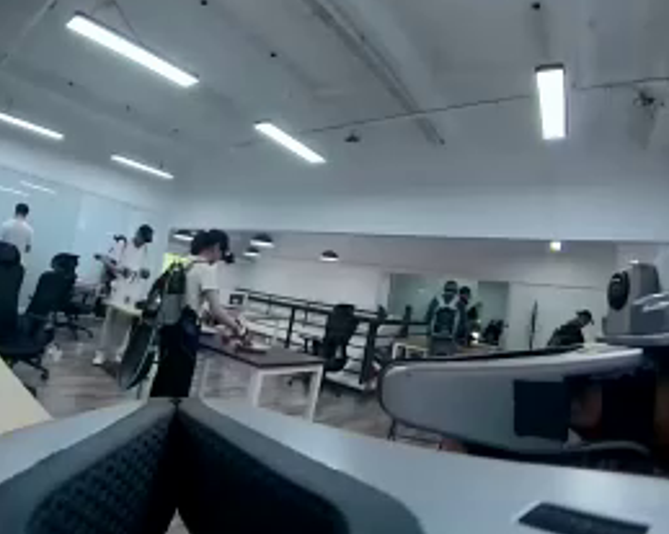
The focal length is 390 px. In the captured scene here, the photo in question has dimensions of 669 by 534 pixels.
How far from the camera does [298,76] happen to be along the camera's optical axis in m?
4.131

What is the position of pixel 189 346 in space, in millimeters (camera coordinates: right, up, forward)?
(-853, -516, 2305)

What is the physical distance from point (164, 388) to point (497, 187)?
452.6 centimetres

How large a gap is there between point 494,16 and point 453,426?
3700 mm

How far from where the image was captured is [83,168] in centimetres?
470.0

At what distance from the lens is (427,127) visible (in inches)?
191.24

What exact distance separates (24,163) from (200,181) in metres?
2.707

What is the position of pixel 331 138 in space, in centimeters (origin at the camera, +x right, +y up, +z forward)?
(2.9, 182.7, 559.6)

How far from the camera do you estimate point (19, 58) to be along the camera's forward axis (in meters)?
3.523

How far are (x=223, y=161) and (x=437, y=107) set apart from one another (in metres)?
3.152

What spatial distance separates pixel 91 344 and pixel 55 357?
3.610 ft

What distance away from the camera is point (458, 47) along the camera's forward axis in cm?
341.3

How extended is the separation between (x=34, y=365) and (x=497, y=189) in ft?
17.889

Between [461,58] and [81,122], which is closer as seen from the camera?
[461,58]

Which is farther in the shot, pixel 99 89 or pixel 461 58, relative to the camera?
pixel 99 89

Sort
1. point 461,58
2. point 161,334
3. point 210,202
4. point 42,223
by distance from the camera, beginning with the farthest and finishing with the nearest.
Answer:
point 210,202
point 42,223
point 461,58
point 161,334

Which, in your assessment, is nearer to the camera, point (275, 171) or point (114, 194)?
point (114, 194)

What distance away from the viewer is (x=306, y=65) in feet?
12.780

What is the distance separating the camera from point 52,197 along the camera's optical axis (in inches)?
176.24

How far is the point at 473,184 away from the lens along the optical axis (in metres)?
5.209

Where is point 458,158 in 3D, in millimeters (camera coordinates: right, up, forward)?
(1668, 1361, 5311)

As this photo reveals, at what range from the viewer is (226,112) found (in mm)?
5169

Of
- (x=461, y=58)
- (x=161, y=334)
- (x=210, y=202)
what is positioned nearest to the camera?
(x=161, y=334)
